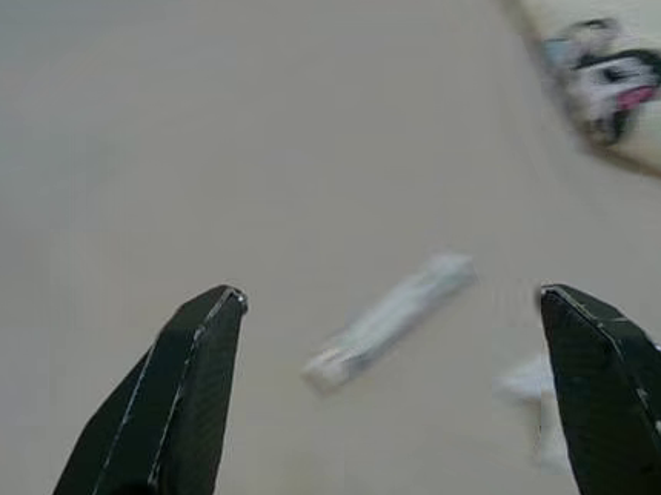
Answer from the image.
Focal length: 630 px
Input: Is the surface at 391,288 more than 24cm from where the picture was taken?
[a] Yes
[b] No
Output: a
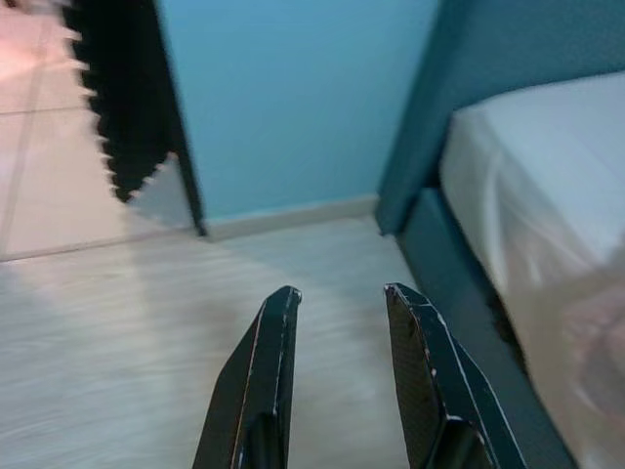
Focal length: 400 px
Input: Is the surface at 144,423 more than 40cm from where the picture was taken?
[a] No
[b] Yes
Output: b
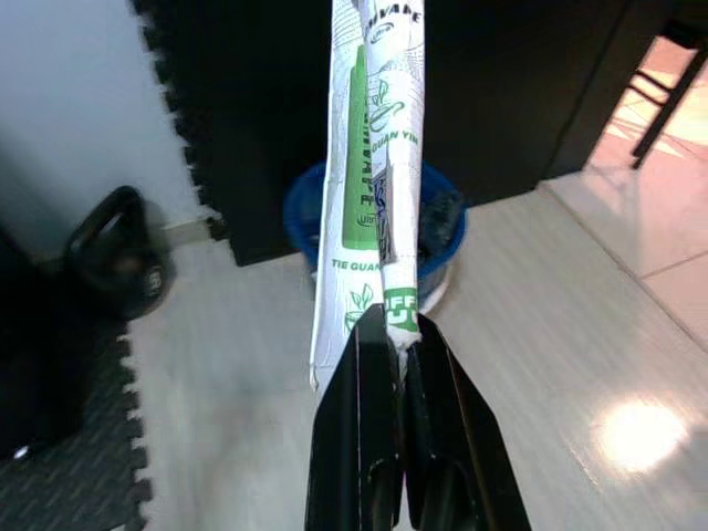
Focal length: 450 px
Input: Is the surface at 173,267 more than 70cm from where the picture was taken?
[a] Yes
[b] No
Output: a
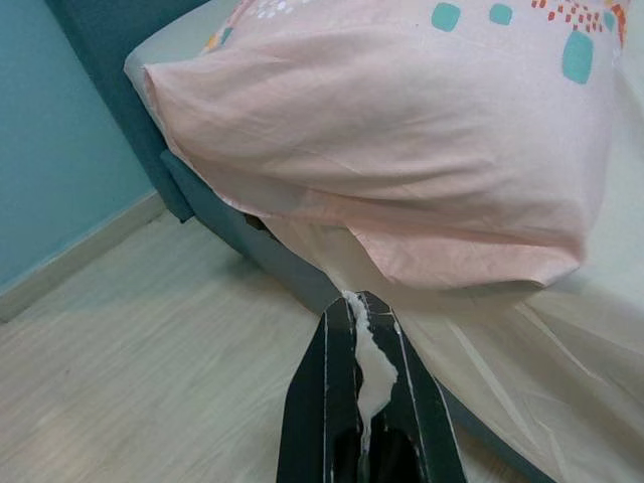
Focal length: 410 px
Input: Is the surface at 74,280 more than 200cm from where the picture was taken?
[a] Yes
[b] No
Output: b
